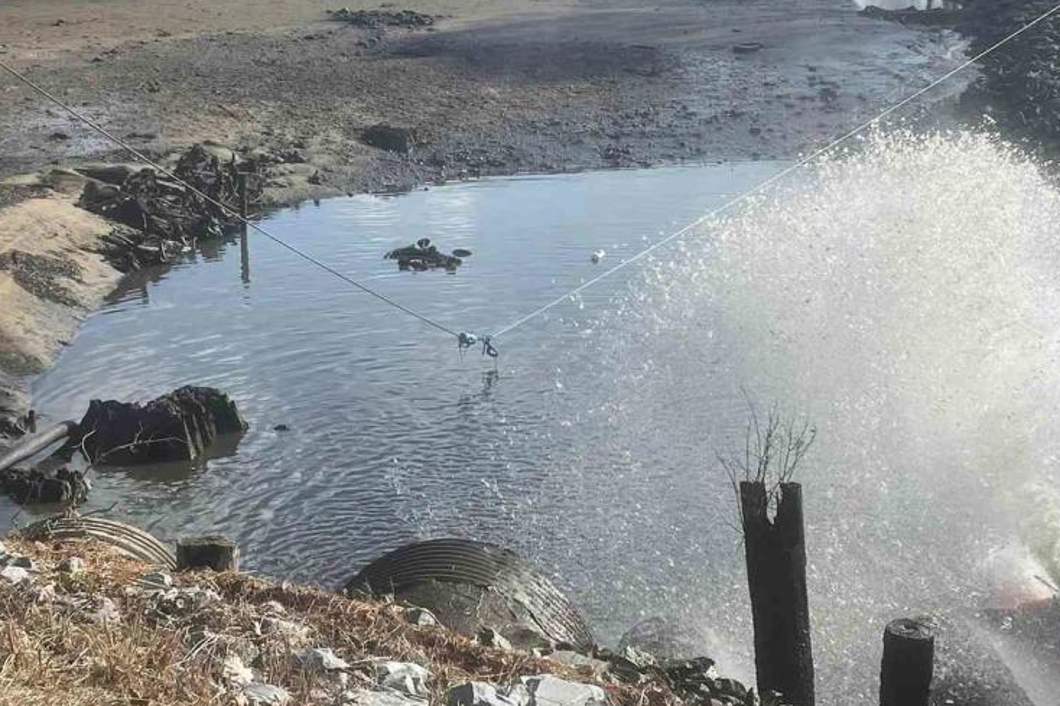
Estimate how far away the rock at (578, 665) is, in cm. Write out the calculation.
Edges: (544, 658), (603, 674)
Physical size ≈ 35.6 cm
Size in pixels = √((603 - 544)² + (674 - 658)²) = 61 px
Focal length ≈ 1430 px
Distance from the camera = focal length · physical size / size in pixels = 1430 · 35.6 / 61 = 834.6 cm
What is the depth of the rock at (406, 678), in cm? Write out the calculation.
Edges: (376, 673), (429, 678)
Physical size ≈ 25.8 cm
Size in pixels = √((429 - 376)² + (678 - 673)²) = 53 px
Distance from the camera = focal length · physical size / size in pixels = 1430 · 25.8 / 53 = 696.1 cm
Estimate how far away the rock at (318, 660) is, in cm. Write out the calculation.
Edges: (296, 660), (345, 660)
Physical size ≈ 24.0 cm
Size in pixels = 345 - 296 = 49 px
Distance from the camera = focal length · physical size / size in pixels = 1430 · 24.0 / 49 = 700.4 cm
